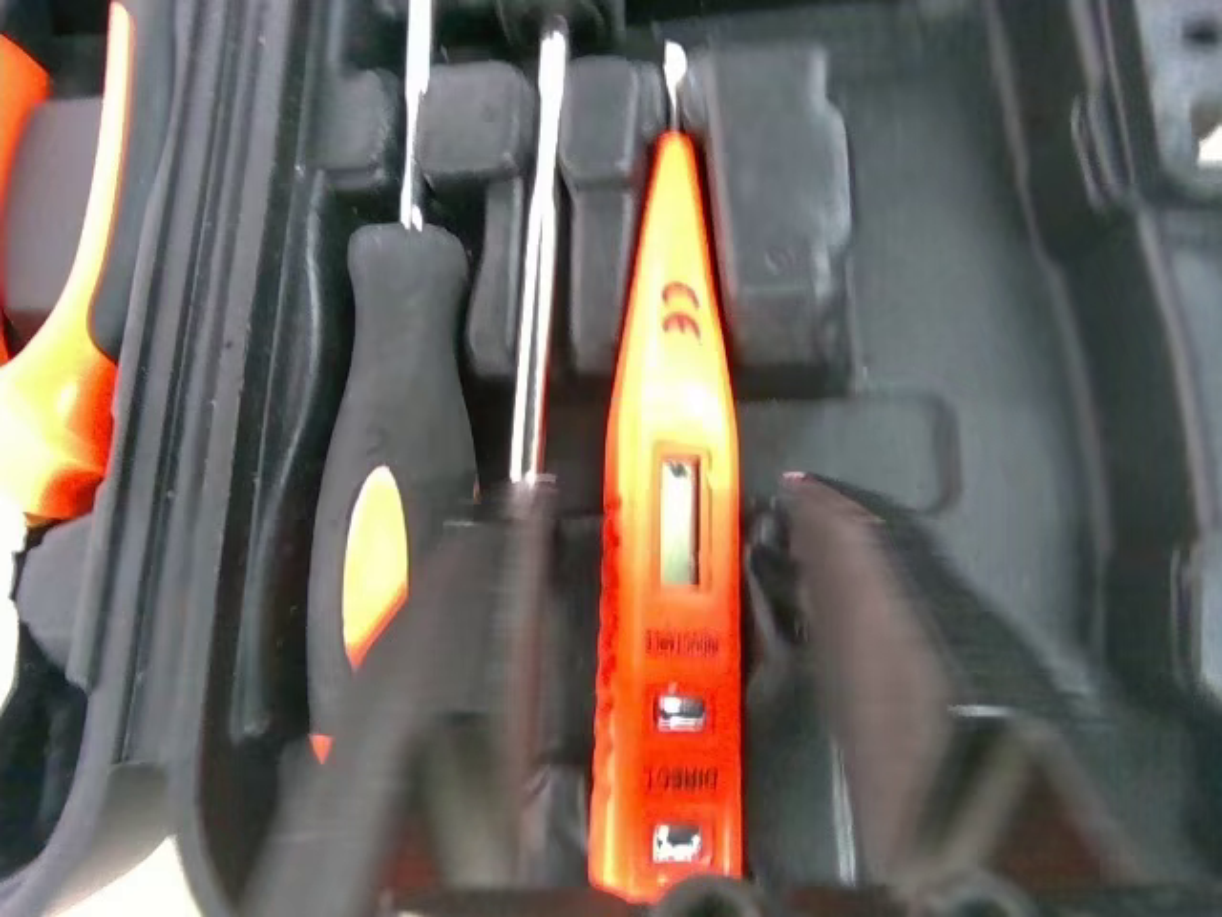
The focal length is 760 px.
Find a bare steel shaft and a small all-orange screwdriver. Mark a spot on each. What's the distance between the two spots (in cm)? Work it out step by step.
Bare steel shaft: pixel (539, 268), depth ≈ 11.3 cm
Small all-orange screwdriver: pixel (669, 537), depth ≈ 9.3 cm
Difference in the image plane ≈ 4.2 cm
Depth difference = 11.3 - 9.3 = 2.0 cm
Distance = √(difference in the image plane² + depth difference²) = √(4.2² + 2.0²) = 4.7 cm
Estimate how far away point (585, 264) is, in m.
0.112
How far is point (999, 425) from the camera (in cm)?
11.4
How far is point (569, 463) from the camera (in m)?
0.115
